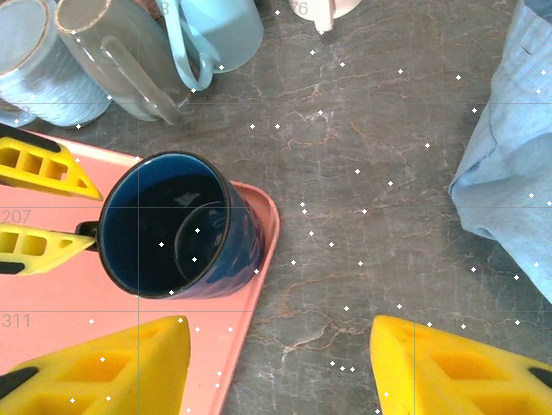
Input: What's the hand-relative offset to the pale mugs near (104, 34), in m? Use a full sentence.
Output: Getting the fingertips onto the pale mugs near (104, 34) requires moving 0.133 m left, 0.077 m up and 0.215 m forward.
